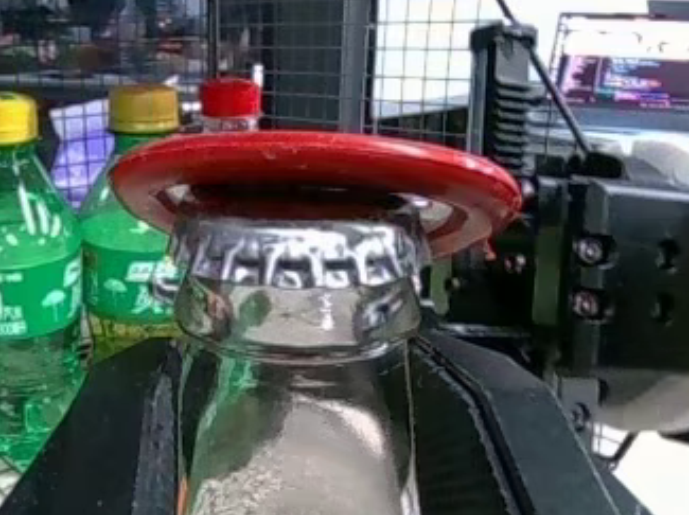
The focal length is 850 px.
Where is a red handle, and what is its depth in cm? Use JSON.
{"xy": [312, 160], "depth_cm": 8.7}
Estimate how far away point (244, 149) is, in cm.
8.9
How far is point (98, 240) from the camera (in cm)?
36.7
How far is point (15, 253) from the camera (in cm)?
33.8
